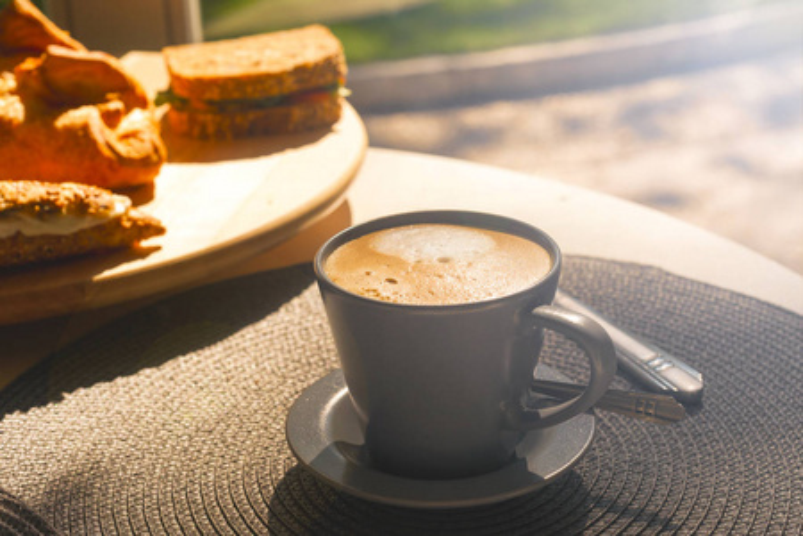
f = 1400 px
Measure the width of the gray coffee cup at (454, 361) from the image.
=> 9.6 cm
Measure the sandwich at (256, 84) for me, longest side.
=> 12.1 cm
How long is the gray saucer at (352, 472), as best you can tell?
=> 10.5 cm
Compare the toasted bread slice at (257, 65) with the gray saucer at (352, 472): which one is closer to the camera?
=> the gray saucer
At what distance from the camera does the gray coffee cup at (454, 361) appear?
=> 50.2 cm
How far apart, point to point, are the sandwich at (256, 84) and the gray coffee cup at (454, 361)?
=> 43.0 cm
